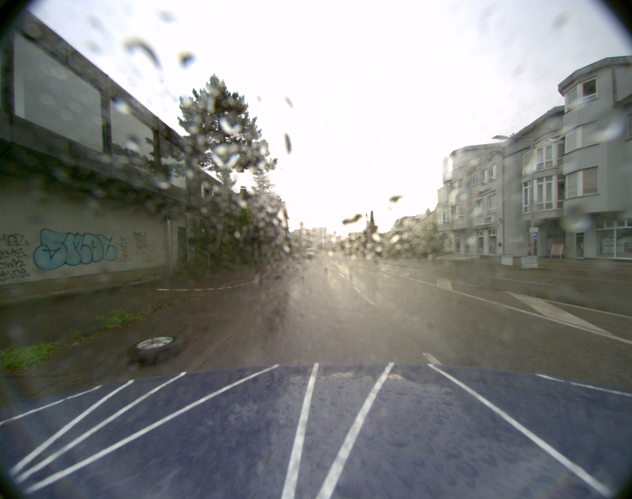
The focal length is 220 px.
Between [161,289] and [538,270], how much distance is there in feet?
65.3

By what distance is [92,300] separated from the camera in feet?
22.7

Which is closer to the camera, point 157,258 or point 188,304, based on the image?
point 188,304

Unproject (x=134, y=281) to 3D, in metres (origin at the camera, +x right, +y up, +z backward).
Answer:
(-8.36, -1.34, -10.14)

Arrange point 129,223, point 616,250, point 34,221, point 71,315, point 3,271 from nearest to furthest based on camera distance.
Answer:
1. point 71,315
2. point 3,271
3. point 34,221
4. point 129,223
5. point 616,250

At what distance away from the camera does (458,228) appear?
25.3m

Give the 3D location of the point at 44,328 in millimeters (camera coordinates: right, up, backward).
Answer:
(-5568, -1554, -4525)

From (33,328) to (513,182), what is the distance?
2727 cm

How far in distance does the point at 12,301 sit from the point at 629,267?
88.3ft

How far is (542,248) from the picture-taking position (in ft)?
60.1

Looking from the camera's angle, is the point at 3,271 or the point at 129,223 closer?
the point at 3,271

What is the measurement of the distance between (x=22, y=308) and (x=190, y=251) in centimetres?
754

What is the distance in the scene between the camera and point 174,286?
9.68 meters

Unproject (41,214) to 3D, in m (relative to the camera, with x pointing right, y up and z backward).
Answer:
(-8.38, 1.14, -6.74)

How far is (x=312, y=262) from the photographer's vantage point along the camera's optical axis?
1218 inches

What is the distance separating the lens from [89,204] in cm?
821

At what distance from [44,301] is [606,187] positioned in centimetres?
2671

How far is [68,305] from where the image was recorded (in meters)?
6.25

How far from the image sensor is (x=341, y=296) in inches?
317

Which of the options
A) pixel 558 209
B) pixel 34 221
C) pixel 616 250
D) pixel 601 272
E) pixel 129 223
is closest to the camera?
pixel 34 221

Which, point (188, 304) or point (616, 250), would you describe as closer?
point (188, 304)

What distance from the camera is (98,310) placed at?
19.1 ft

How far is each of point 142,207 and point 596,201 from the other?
82.5 ft
